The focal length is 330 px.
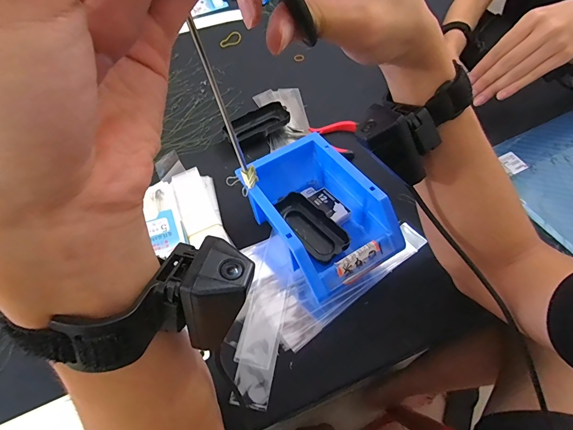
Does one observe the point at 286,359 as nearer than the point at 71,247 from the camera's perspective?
No

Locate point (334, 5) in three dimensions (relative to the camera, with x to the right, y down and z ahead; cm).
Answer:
(2.4, -10.6, 16.5)

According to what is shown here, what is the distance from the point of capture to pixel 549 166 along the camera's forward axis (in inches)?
19.22

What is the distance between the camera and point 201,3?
0.856 meters

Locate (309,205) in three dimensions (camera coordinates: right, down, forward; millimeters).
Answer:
(30, -12, 431)

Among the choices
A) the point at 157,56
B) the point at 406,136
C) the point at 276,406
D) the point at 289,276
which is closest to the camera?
the point at 157,56

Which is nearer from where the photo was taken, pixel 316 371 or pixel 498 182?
pixel 498 182

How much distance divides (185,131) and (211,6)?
1.576 ft

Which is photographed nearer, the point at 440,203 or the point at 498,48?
the point at 440,203

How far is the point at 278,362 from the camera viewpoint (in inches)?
14.25

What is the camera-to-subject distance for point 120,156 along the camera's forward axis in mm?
116

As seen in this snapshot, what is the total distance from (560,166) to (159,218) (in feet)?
1.912

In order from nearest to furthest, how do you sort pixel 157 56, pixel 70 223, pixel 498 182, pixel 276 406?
pixel 70 223 → pixel 157 56 → pixel 498 182 → pixel 276 406

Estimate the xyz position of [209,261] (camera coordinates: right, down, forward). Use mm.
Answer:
(-36, 22, 153)

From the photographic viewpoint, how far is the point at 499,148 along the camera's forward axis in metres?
0.517

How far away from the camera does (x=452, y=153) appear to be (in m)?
0.266

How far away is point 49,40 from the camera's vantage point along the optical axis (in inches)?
2.85

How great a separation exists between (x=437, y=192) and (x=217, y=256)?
8.79 inches

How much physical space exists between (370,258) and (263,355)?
16.2cm

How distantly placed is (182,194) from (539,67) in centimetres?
47.2

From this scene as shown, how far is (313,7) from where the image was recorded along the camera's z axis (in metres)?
0.159

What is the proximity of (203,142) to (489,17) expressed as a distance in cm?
74.5

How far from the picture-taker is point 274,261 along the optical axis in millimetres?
425
